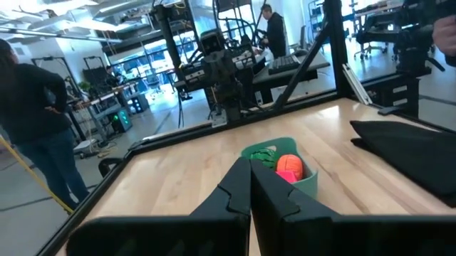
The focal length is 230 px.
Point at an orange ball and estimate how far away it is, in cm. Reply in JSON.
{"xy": [290, 163], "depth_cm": 37.2}
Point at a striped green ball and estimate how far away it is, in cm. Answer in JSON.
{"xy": [265, 155], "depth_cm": 39.7}
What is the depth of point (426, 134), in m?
0.404
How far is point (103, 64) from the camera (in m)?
4.654
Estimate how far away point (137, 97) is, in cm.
483.5
